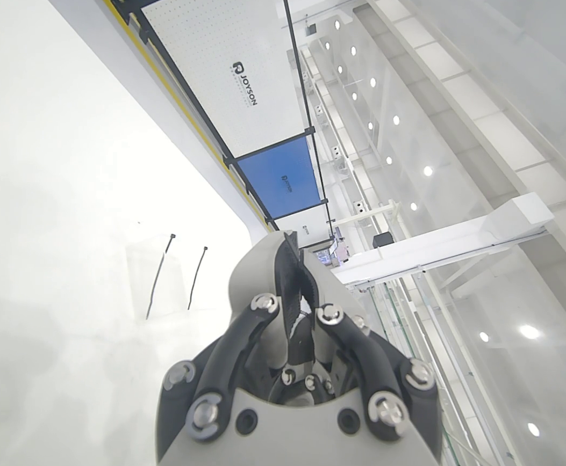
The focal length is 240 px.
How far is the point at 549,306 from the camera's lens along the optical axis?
2.363 metres

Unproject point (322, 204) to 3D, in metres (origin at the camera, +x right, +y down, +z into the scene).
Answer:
(0.451, -0.309, 2.634)

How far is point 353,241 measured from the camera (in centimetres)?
449.2

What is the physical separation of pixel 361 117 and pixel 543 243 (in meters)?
3.723

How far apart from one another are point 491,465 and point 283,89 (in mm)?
5709

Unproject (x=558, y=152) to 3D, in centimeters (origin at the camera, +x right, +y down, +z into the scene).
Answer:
(261.7, -76.7, 216.1)

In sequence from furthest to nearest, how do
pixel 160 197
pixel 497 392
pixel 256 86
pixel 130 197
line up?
1. pixel 497 392
2. pixel 256 86
3. pixel 160 197
4. pixel 130 197

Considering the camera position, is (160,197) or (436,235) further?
(436,235)

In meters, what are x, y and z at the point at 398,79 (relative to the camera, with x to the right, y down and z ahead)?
(1.790, -2.379, 3.654)

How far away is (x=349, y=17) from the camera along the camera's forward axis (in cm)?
397.1

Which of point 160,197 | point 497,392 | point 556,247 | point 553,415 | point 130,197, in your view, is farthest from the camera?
point 497,392

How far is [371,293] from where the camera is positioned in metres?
4.592

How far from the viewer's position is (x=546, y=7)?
199.0 centimetres

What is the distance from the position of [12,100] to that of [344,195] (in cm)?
462.0

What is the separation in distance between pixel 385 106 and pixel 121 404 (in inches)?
193.38

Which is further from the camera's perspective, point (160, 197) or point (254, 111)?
point (254, 111)

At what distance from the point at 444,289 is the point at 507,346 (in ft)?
3.497

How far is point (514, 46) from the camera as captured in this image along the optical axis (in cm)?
229.8

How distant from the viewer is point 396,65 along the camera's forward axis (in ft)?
12.083

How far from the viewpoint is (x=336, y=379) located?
0.283ft

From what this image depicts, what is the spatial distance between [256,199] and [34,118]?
2131 millimetres

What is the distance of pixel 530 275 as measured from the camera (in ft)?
8.189

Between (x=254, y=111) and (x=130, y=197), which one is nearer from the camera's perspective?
(x=130, y=197)
